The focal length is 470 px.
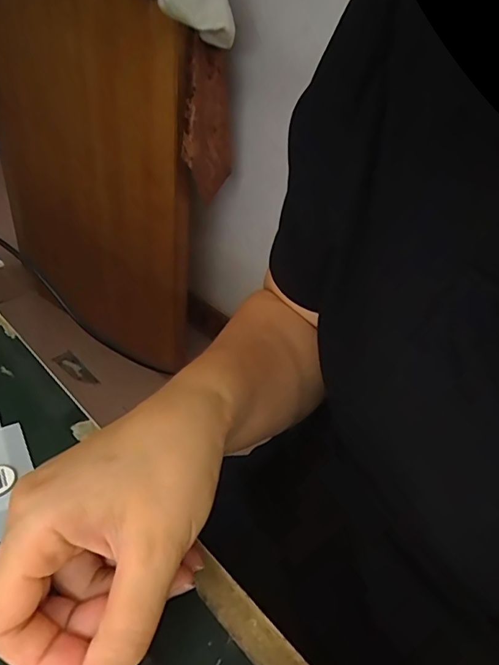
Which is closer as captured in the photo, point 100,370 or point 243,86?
point 243,86

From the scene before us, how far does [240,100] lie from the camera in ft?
3.420

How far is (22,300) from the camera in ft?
4.161

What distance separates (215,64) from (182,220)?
0.336 metres

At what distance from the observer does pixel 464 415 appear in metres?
0.235

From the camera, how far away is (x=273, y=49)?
3.387ft

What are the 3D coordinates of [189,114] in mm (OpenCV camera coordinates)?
(-122, -443, 924)

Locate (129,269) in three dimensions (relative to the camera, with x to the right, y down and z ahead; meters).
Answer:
(-0.335, -0.176, 1.297)

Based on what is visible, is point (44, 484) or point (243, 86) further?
point (243, 86)

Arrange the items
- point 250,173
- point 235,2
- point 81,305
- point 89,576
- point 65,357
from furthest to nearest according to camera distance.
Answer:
point 65,357, point 81,305, point 250,173, point 235,2, point 89,576

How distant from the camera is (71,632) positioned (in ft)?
0.626

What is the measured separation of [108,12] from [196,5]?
6.98 inches

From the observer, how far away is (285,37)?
40.78 inches

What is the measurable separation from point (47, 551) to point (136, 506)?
0.034 metres

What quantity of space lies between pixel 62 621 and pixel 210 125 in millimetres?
979

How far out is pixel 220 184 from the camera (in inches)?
44.29

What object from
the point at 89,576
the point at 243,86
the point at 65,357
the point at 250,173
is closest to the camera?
the point at 89,576

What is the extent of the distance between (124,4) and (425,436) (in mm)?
957

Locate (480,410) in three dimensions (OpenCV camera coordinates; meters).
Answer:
(0.110, 0.037, 0.228)

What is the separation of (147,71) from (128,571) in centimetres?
101.5

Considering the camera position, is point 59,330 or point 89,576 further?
point 59,330

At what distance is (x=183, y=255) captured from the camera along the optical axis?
44.71 inches

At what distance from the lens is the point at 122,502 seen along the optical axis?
0.602 ft
